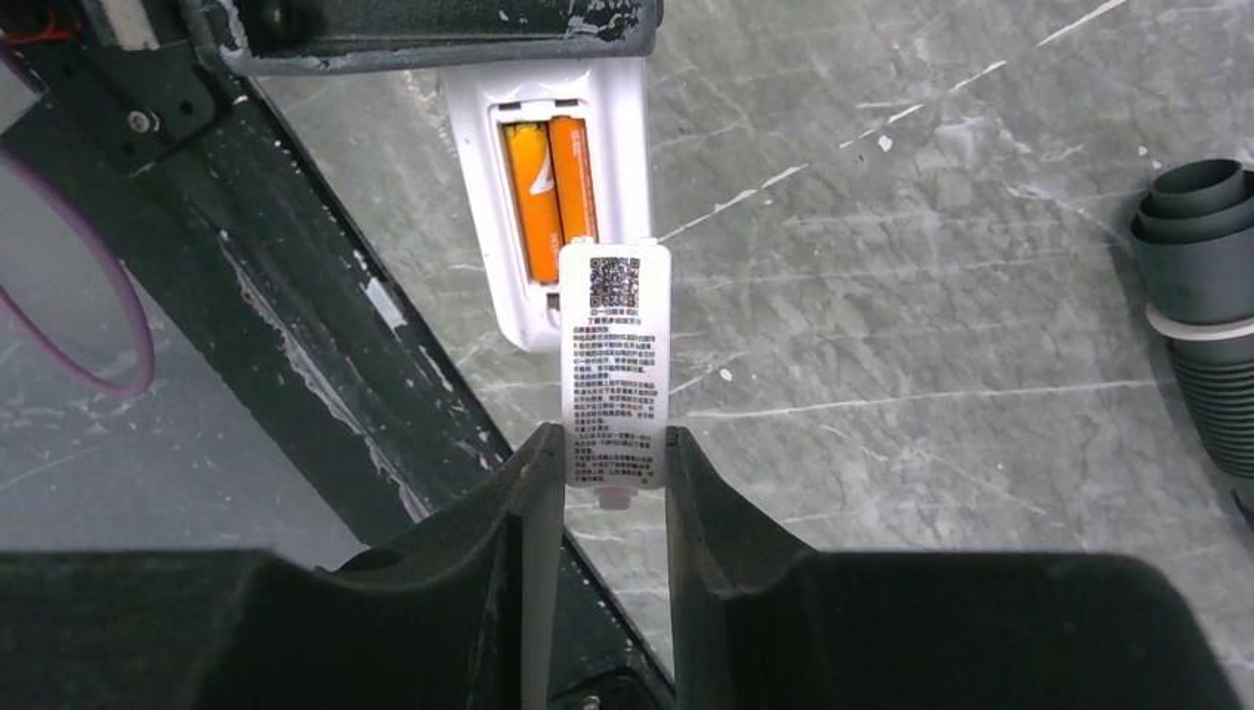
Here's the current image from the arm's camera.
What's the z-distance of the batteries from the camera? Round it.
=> 16 cm
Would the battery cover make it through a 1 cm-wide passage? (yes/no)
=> no
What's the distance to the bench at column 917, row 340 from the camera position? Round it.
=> 35 cm
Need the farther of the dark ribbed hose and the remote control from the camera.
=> the dark ribbed hose
